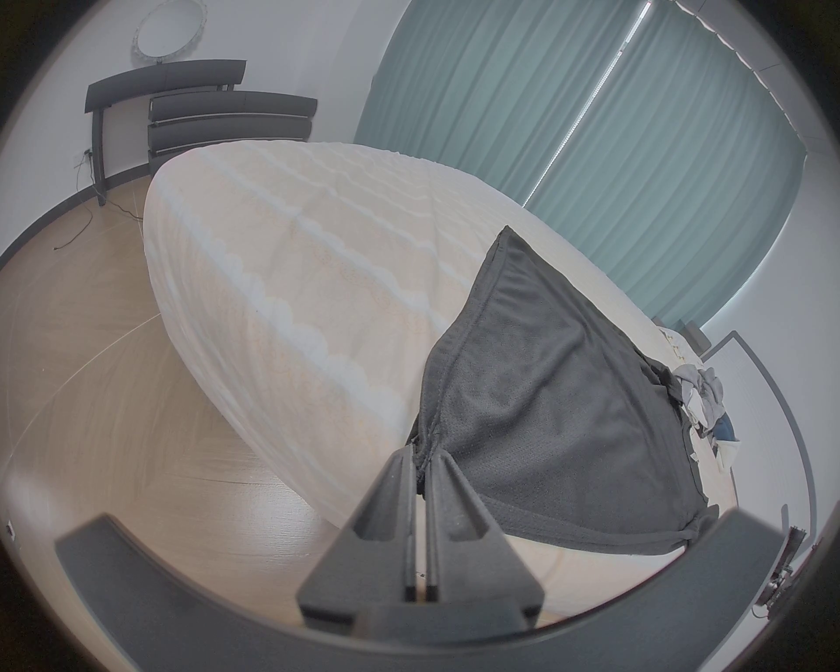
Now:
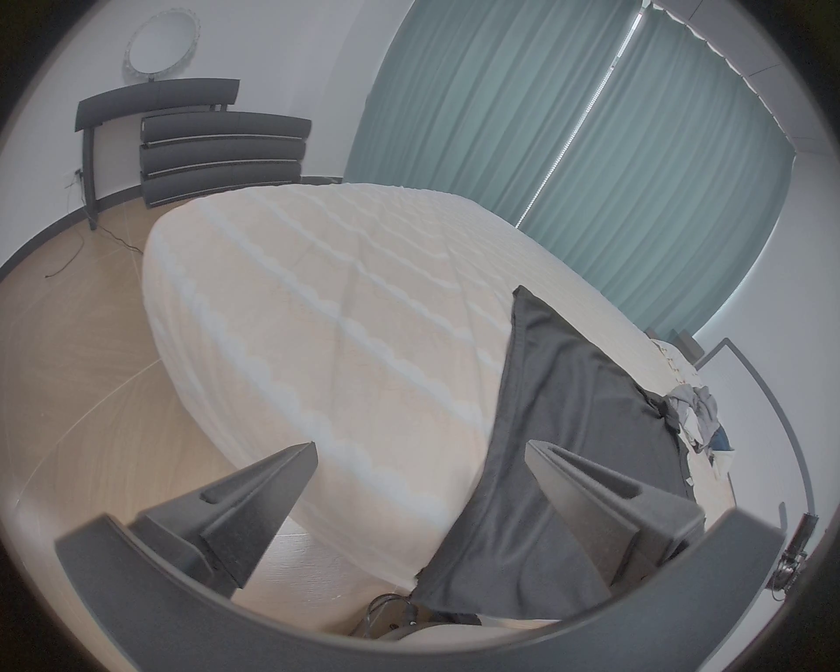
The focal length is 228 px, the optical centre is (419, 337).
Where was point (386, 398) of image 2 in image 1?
[324, 271]
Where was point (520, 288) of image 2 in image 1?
[505, 228]
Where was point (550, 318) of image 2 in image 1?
[533, 259]
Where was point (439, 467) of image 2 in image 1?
[366, 334]
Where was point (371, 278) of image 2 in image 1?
[340, 199]
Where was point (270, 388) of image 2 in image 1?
[222, 259]
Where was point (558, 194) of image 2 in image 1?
[563, 173]
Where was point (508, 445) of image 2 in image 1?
[458, 335]
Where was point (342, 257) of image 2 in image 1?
[317, 184]
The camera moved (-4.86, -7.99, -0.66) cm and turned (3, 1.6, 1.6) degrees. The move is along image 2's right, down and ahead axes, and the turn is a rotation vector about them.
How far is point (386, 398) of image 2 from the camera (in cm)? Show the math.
In image 1: (324, 271)
Lens distortion: small
With the camera's turn undone = (324, 271) rotated by (-3, -1.6, -1.6) degrees = (316, 286)
Disparity in y = 286 − 398 = -112 px
Pixels from centre = 286 − 337 = -51 px
Depth = (focal length × move down − pixels from centre × move ahead) / disparity = (228 × (-7.99) − (-51) × (-0.66)) / (-112) = (-1821.72 − 33.66) / (-112) = -1855.38 / (-112) = 16.6 cm
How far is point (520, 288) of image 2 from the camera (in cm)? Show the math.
In image 1: (505, 228)
Lens distortion: too large to triangulate
Estimated depth ≈ 38.3 cm
